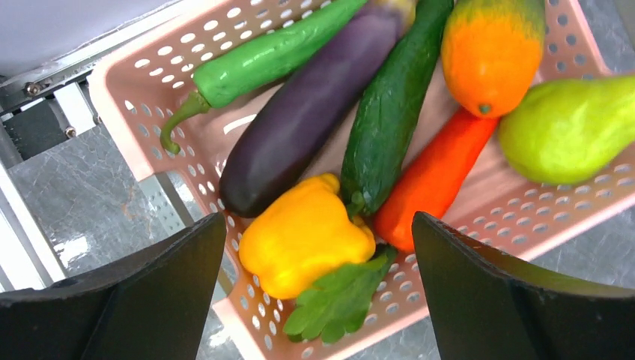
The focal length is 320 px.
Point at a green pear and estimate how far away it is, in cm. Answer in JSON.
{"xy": [567, 130], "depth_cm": 19.3}
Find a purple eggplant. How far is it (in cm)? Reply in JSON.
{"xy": [290, 130], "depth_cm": 21.0}
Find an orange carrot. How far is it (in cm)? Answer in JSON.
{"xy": [426, 187], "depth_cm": 22.1}
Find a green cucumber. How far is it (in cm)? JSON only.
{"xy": [391, 103], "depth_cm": 21.2}
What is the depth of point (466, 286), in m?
0.10
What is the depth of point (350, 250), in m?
0.19
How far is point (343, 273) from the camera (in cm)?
19.3
